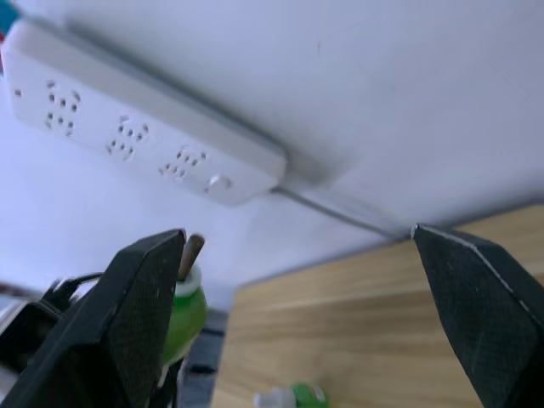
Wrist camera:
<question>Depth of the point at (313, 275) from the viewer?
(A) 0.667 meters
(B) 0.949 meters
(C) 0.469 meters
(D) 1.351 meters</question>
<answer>C</answer>
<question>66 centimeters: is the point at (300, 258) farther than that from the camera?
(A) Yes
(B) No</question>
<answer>B</answer>
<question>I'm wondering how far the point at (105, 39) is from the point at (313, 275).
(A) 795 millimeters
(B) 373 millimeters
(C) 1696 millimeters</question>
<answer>B</answer>
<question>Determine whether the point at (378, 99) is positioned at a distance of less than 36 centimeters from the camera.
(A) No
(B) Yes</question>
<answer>B</answer>
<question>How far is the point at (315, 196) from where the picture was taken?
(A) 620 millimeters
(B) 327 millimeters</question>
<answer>B</answer>
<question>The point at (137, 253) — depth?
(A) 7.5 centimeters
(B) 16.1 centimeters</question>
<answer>A</answer>
